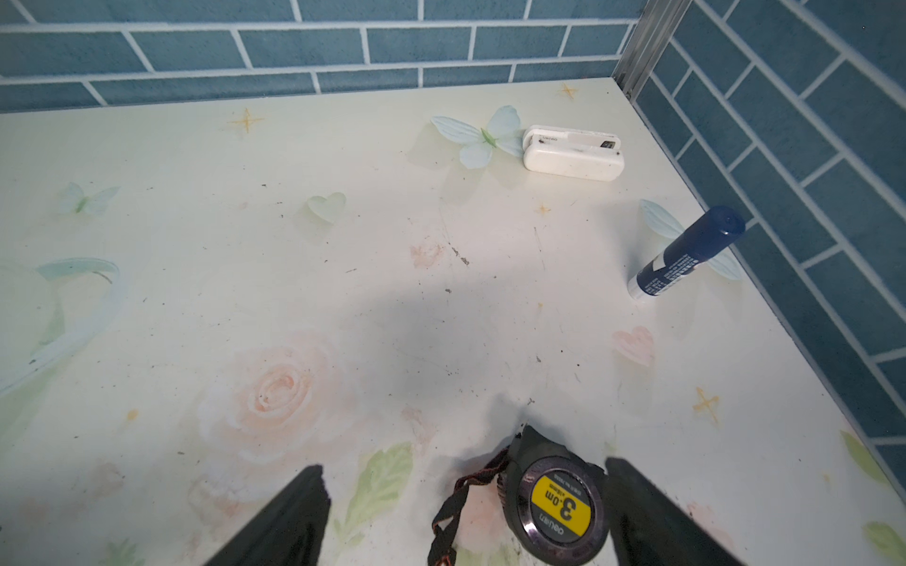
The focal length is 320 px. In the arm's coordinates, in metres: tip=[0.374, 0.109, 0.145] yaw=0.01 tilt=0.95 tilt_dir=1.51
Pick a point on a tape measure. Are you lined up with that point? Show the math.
Tape measure: pixel (549, 484)
Where the gripper would land if lowered straight down: (440, 475)
Gap right in the image ≈ 0.062 m
Gap up in the image ≈ -0.004 m
Image right, in the arm's axes = (cos(yaw), sin(yaw)) = (cos(0.01), sin(0.01)) = (1.000, 0.010)
Image up, in the arm's axes = (-sin(yaw), cos(yaw)) = (-0.010, 1.000)
Move = gap right · image right + gap up · image up = 0.062 · (1.000, 0.010) + (-0.004) · (-0.010, 1.000) = (0.062, -0.003) m
New position = tip + move = (0.374, 0.109) + (0.062, -0.003) = (0.436, 0.106) m
Length of the move = √(0.062² + (-0.003)²) = 0.062 m
Lined up (within 0.02 m)? 0.062 ≥ 0.02, so no
